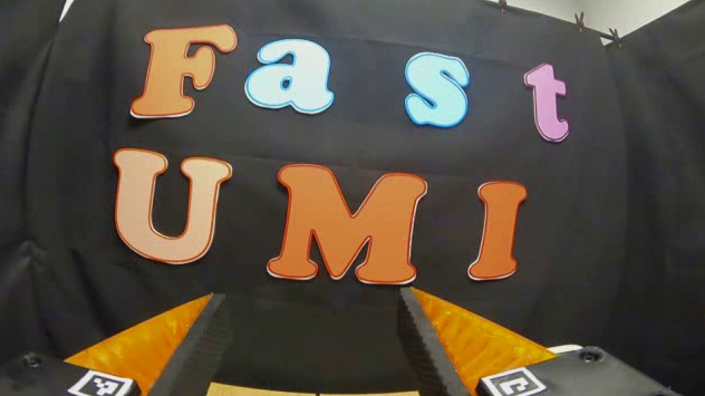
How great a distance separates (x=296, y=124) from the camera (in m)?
0.805

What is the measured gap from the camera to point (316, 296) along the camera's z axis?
823 mm

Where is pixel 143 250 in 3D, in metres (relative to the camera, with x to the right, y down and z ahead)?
(-0.499, 0.169, 0.760)

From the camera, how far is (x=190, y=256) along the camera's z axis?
776 millimetres

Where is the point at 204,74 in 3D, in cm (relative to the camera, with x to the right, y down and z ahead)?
(-37.3, -34.9, 79.3)

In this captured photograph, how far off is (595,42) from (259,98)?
1.091 meters

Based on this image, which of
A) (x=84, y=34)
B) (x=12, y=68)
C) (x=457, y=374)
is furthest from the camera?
(x=84, y=34)

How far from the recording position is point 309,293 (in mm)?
820

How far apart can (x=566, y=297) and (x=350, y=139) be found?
30.65 inches

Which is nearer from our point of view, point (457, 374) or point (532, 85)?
point (457, 374)

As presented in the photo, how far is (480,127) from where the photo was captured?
0.863m

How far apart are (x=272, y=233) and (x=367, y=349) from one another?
1.390ft

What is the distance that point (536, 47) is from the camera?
88.2 centimetres

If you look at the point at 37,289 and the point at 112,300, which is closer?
the point at 37,289

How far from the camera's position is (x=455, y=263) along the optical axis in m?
0.871

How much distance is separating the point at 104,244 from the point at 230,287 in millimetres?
354

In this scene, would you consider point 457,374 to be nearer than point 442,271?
Yes

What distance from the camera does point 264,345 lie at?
2.663 ft

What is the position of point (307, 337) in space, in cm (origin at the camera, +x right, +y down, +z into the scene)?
(-9.8, 40.0, 82.6)

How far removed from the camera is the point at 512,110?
87.2cm

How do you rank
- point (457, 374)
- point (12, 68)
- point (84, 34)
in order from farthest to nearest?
point (84, 34) > point (12, 68) > point (457, 374)

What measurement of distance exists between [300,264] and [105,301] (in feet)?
1.813

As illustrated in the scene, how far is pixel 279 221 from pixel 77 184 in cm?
55.4
